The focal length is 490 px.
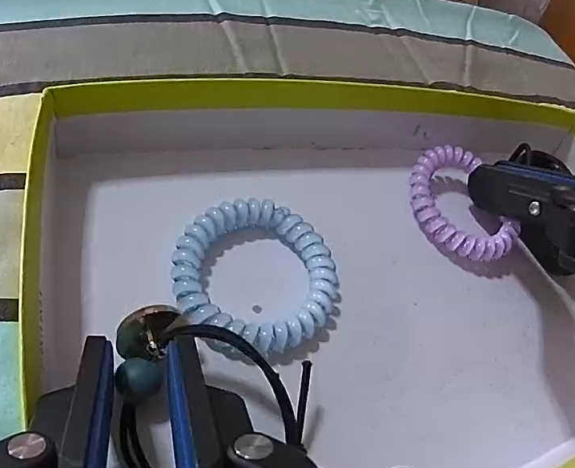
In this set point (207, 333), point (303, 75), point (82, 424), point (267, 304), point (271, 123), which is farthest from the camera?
point (303, 75)

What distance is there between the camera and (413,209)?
7.80 inches

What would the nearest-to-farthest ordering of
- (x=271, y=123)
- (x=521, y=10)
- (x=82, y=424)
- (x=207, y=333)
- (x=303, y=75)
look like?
(x=82, y=424) → (x=207, y=333) → (x=271, y=123) → (x=303, y=75) → (x=521, y=10)

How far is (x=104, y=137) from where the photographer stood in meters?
0.163

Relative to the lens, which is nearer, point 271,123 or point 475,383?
point 475,383

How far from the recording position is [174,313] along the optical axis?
0.424 ft

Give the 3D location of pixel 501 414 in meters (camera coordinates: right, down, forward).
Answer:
(0.083, 0.064, 0.162)

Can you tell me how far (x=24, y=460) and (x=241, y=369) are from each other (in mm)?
84

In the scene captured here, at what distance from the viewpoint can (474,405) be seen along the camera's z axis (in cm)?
16.1

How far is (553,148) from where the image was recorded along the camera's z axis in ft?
0.840

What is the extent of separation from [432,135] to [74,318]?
171mm

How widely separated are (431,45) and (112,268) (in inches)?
9.85

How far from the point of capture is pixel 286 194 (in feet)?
0.608

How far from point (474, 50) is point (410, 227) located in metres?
0.192

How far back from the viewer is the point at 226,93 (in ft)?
0.560

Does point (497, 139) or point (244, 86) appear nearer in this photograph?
point (244, 86)

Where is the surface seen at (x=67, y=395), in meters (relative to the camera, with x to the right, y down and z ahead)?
(-0.042, 0.033, 0.087)

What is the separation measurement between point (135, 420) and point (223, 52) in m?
0.175

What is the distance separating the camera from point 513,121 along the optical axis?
0.764 feet

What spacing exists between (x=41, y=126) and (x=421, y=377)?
0.149 meters

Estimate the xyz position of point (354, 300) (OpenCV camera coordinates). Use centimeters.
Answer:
(2.4, 2.2, 16.8)

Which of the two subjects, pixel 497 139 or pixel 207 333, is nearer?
pixel 207 333

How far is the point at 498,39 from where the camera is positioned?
1.116 ft
